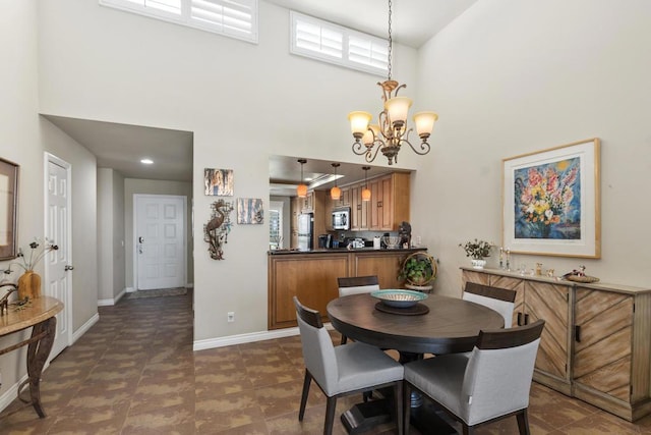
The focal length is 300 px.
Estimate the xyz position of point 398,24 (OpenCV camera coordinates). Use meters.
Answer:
(1.01, -2.68, 4.25)

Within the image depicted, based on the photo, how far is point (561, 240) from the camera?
289 cm

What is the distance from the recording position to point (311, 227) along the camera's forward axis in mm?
7824

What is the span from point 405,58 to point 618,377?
4518mm

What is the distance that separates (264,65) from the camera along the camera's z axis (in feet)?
12.5

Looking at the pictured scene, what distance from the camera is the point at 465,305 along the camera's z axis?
2.42 metres

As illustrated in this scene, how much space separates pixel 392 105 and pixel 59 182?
3633mm

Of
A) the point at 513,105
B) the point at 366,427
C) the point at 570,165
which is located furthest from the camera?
the point at 513,105

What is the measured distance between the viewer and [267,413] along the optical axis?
228 centimetres

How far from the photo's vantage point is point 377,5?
3.88 metres

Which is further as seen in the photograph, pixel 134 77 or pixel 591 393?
pixel 134 77

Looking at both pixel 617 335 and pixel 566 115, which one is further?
pixel 566 115

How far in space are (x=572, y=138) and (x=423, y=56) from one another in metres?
2.66

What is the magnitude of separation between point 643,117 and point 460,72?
7.07ft

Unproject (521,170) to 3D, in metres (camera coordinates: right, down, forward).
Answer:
(2.09, -0.50, 3.26)

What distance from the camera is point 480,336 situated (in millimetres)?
1480

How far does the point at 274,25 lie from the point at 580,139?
359 centimetres

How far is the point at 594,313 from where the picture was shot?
240 centimetres

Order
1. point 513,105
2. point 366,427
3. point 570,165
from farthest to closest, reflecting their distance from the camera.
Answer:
point 513,105 > point 570,165 > point 366,427

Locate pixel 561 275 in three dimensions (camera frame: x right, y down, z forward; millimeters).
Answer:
(2248, 551, 2896)

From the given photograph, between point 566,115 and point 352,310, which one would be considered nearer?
point 352,310

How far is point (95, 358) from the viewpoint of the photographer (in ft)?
10.7

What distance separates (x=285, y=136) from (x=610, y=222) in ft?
11.1
